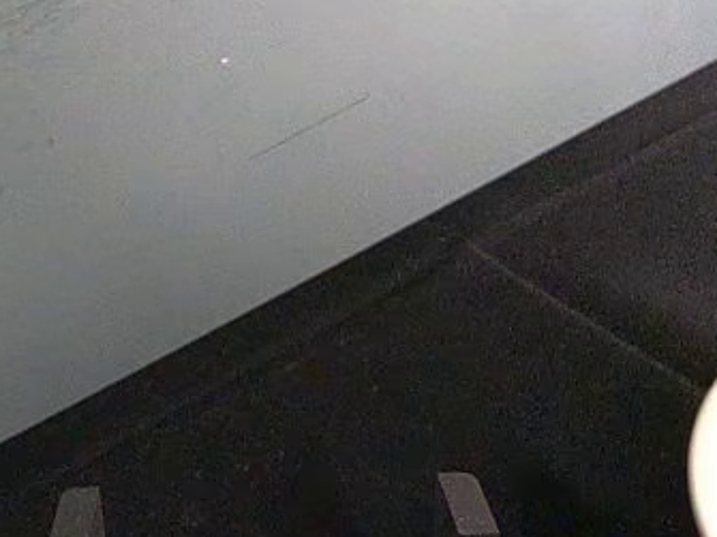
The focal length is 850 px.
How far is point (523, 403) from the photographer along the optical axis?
1.121 ft

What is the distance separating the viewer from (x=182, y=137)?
2.289 ft

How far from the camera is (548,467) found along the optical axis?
31.5cm

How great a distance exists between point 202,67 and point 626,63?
0.45 m

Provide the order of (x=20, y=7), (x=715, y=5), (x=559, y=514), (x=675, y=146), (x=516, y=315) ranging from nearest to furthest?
(x=559, y=514), (x=516, y=315), (x=675, y=146), (x=20, y=7), (x=715, y=5)

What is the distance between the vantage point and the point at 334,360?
0.39 m

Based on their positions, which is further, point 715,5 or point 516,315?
point 715,5

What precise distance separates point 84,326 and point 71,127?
0.591ft

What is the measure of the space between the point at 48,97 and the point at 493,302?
16.36 inches

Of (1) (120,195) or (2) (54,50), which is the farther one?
(1) (120,195)

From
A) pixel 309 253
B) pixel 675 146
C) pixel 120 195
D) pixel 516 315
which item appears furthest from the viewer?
pixel 309 253

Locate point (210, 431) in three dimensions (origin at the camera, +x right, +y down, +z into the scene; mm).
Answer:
(-66, 71, 375)

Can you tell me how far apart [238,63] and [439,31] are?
0.20m

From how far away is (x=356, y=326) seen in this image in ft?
1.33

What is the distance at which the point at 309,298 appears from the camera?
43.3 centimetres

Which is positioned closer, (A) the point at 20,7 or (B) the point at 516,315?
(B) the point at 516,315

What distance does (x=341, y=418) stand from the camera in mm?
360

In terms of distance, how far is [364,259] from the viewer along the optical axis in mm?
445

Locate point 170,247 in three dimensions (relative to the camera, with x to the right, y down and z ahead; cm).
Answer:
(-16.6, -1.8, 73.2)

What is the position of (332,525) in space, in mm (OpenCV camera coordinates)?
(-10, 93, 319)

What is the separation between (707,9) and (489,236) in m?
0.62

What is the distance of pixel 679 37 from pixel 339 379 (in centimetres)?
69.0

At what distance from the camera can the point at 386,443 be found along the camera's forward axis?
1.126 ft
